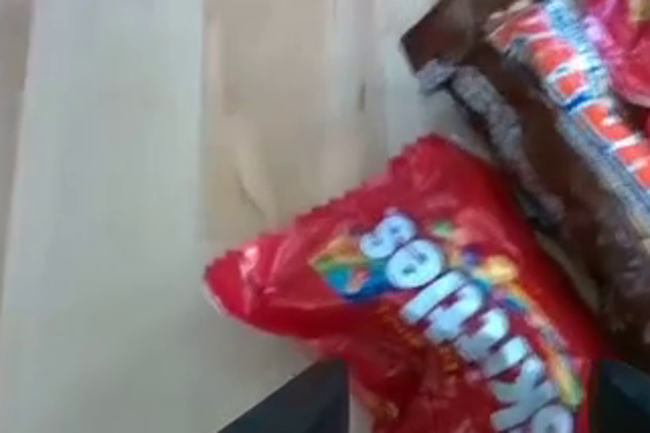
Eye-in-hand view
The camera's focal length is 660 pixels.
Picture a shutter sliding up over the image from the bottom. Which gets covered first: the brown Payday bar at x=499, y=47 or the red packet at x=405, y=278? the red packet
Would nudging the camera leftward bring the brown Payday bar closer to the middle of the view? no
